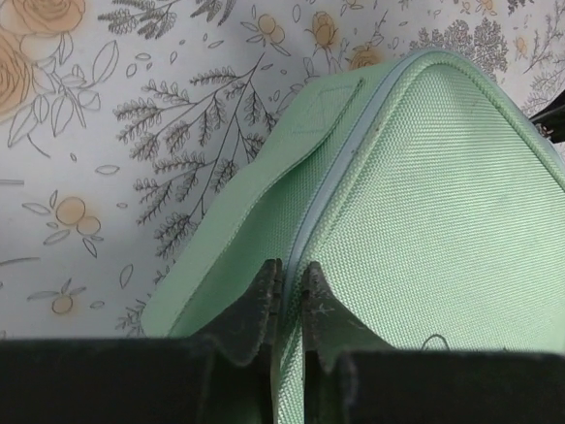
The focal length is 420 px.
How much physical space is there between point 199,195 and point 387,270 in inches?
4.15

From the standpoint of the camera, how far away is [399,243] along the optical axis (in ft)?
0.544

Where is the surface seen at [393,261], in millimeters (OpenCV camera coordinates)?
(45, 20, 165)

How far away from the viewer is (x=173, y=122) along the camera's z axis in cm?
20.8

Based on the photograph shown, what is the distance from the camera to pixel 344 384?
0.034 meters

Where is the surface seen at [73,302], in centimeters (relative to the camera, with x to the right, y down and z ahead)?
(-9.5, 4.1, 19.2)

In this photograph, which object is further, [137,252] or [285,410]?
[137,252]

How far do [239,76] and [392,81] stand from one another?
3.70 inches

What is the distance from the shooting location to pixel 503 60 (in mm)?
341

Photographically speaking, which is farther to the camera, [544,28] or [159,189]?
[544,28]

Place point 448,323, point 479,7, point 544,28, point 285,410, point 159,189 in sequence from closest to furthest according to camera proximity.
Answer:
1. point 285,410
2. point 448,323
3. point 159,189
4. point 479,7
5. point 544,28

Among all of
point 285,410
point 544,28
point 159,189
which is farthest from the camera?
point 544,28

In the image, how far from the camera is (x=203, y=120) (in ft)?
0.706

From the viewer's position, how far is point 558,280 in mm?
232

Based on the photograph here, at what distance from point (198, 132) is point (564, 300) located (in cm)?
23.0

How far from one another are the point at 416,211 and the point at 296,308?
0.072 metres

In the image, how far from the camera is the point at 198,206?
0.218 m

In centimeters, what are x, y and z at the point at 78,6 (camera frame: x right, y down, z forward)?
(-8.7, -8.8, 18.2)

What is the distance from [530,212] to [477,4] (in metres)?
0.194

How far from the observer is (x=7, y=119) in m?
0.173

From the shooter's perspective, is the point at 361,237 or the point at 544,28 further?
the point at 544,28

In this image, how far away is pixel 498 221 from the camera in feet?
0.649

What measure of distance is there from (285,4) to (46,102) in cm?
13.4
